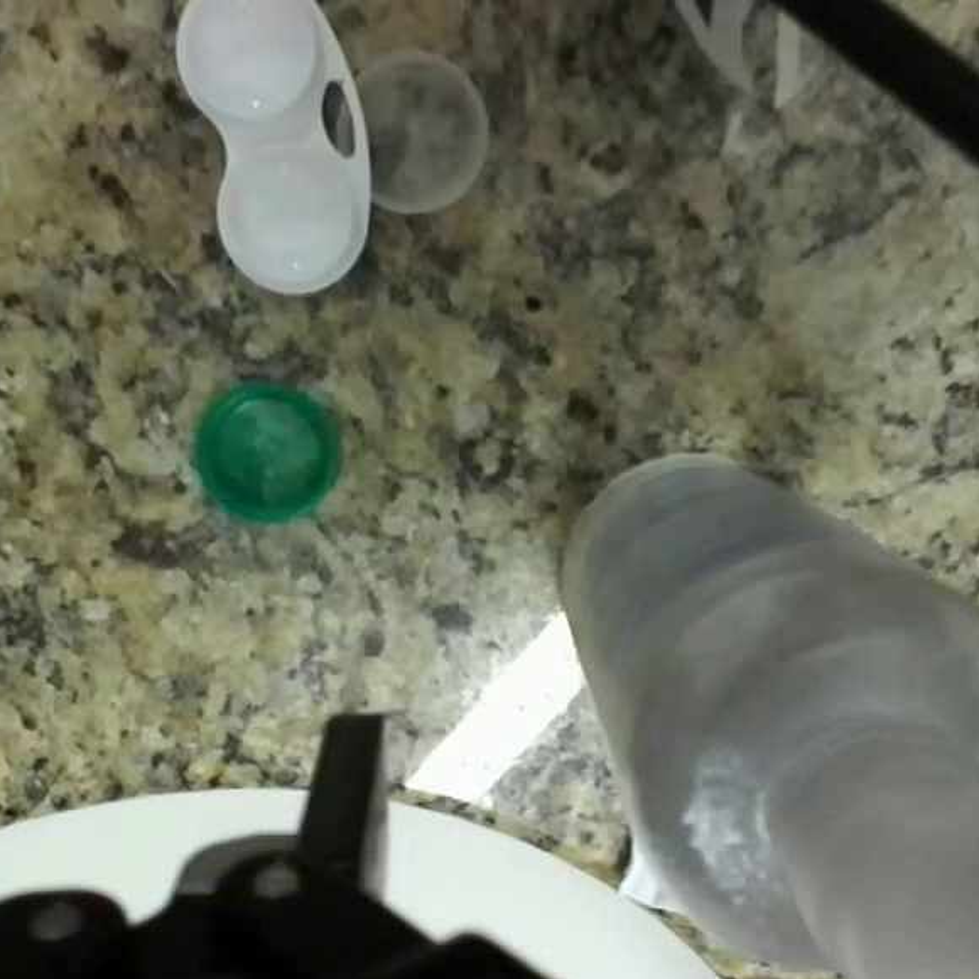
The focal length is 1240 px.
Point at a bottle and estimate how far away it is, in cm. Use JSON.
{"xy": [817, 703], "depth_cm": 14.7}
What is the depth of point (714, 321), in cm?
26.5
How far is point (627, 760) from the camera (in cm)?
17.4
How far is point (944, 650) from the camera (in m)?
0.149
